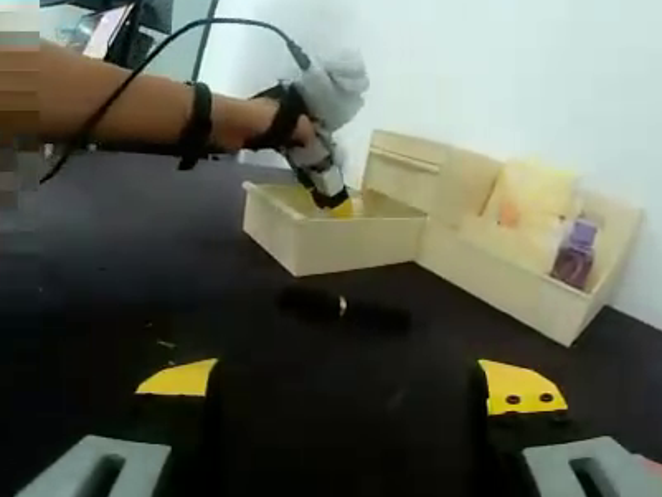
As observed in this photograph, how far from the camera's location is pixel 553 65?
0.407 m

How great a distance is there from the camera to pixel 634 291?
1.140 feet

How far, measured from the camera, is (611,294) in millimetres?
378

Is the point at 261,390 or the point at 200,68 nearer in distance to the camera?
the point at 261,390

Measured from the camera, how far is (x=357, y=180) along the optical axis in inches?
32.46

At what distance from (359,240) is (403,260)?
0.278ft

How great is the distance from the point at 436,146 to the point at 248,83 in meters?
1.289

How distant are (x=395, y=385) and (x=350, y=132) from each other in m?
0.734

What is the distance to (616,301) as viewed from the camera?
0.371m

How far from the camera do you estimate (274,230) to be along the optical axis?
0.340 meters

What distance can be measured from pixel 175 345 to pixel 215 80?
2049 mm

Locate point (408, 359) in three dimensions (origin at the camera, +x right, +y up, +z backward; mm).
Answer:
(52, -77, -228)

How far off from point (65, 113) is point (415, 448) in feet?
0.988

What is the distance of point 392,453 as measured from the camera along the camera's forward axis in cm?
14.7

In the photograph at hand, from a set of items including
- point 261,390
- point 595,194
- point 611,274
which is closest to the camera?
point 261,390

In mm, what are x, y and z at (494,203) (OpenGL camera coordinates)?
(227, 58, -445)

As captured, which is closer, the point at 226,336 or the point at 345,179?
the point at 226,336

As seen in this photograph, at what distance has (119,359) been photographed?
16.1 centimetres

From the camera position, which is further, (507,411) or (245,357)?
(245,357)

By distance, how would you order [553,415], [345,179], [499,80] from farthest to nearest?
[345,179] > [499,80] > [553,415]

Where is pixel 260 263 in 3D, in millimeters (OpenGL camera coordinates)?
(-67, -15, -328)

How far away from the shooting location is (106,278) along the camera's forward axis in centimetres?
22.9

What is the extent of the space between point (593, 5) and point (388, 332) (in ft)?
1.847
